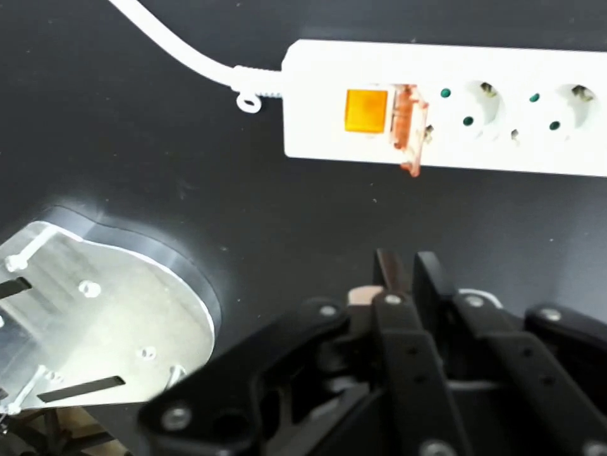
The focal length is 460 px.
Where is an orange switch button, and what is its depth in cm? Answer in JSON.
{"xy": [367, 111], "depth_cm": 22.3}
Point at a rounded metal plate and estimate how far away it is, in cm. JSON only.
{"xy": [106, 316], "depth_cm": 34.5}
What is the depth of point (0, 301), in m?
0.35
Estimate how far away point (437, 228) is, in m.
0.30
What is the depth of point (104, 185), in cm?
30.3
